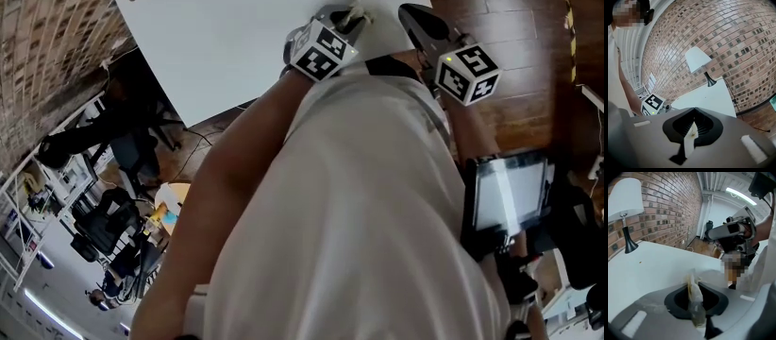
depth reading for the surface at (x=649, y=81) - 135 centimeters
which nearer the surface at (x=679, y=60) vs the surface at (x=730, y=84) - the surface at (x=730, y=84)
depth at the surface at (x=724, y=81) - 48 centimeters
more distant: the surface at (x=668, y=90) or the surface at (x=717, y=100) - the surface at (x=668, y=90)
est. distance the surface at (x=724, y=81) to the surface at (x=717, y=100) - 36 centimeters
